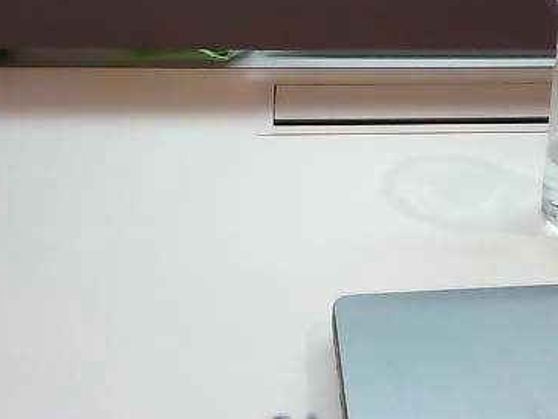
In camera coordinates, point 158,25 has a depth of 66.3 cm.
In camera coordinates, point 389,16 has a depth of 64.8 cm.
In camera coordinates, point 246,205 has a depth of 46.0 cm.
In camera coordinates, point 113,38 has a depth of 67.3 cm.
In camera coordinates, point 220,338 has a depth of 35.2 cm.
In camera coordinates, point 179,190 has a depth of 47.8 cm.
